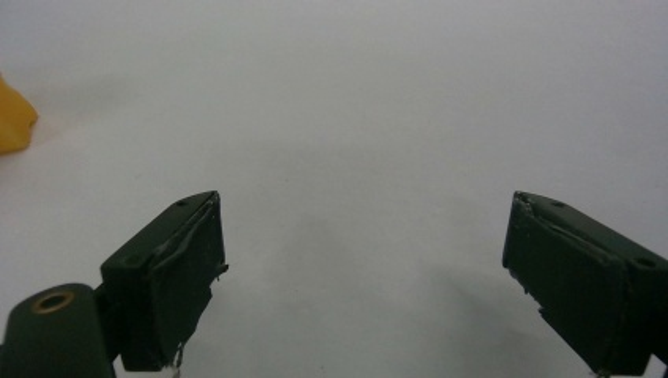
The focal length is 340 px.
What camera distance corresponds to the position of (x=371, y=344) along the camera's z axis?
0.342ft

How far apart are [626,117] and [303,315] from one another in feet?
0.571

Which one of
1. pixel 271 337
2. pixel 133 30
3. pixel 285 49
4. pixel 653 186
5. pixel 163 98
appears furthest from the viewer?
pixel 133 30

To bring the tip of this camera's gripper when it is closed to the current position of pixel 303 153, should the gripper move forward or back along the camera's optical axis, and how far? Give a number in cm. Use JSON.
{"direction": "forward", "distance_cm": 4.0}

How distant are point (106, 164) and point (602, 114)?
0.762ft

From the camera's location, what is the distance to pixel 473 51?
0.649 feet

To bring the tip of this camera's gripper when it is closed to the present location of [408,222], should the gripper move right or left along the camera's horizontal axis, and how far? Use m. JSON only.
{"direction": "right", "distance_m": 0.020}

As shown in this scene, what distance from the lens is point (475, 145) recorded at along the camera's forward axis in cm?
15.2

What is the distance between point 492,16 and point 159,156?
21.7cm

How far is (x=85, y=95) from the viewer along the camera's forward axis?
0.184 m

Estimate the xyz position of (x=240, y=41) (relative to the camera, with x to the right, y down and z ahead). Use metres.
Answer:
(-0.058, -0.092, 0.213)

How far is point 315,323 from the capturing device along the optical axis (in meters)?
0.108

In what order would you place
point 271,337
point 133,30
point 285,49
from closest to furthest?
1. point 271,337
2. point 285,49
3. point 133,30

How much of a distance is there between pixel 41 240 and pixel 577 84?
254mm

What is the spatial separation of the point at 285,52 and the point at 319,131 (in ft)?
0.235

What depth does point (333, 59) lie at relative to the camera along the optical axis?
197 millimetres

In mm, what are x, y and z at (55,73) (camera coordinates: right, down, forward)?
(-162, -68, 199)

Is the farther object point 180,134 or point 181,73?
point 181,73

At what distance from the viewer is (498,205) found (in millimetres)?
133

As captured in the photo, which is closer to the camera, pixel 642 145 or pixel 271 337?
pixel 271 337

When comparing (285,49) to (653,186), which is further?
(285,49)

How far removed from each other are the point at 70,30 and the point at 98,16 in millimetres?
22

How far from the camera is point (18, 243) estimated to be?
0.129 metres

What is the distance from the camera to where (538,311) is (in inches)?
4.28

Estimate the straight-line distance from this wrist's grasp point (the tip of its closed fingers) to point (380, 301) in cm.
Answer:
3.1

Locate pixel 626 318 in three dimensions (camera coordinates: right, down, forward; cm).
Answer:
(5.2, 2.3, 6.1)

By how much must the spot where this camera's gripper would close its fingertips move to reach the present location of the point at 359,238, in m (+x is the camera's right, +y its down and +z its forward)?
(0.001, 0.012, 0.014)
